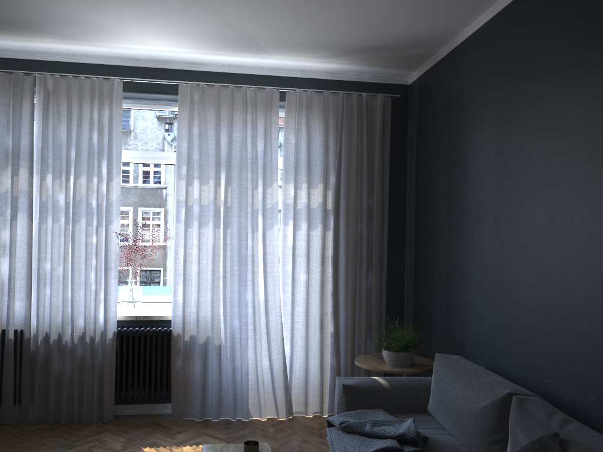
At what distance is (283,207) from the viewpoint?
4444 millimetres

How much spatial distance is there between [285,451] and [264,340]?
0.97 metres

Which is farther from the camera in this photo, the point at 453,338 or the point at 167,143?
the point at 167,143

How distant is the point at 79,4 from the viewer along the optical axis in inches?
133

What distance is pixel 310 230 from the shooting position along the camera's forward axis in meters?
4.44

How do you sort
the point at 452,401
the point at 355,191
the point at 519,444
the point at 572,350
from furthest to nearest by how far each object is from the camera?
the point at 355,191
the point at 452,401
the point at 572,350
the point at 519,444

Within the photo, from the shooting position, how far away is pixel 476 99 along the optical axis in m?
3.51

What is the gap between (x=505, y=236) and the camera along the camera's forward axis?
311cm

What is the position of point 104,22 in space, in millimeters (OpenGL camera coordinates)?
(-1379, 1487, -3655)

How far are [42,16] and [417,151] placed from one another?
3056mm

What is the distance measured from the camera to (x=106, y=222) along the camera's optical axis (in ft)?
13.7

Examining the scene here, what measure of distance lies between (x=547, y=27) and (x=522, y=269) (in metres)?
1.30

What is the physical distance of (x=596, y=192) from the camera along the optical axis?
2364mm

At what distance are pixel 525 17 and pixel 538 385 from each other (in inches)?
80.1

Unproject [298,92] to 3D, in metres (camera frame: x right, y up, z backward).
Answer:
(-0.03, 1.20, -4.42)

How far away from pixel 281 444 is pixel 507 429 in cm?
183

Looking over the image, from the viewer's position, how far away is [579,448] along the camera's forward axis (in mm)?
1983

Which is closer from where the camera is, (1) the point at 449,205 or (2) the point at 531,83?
(2) the point at 531,83

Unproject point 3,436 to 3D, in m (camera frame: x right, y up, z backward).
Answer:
(-2.21, -1.50, -3.87)

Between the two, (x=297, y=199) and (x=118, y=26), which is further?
(x=297, y=199)

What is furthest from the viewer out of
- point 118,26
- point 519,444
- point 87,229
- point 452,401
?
point 87,229

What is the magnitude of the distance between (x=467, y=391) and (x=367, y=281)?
1.78 m

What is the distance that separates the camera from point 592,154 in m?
2.40
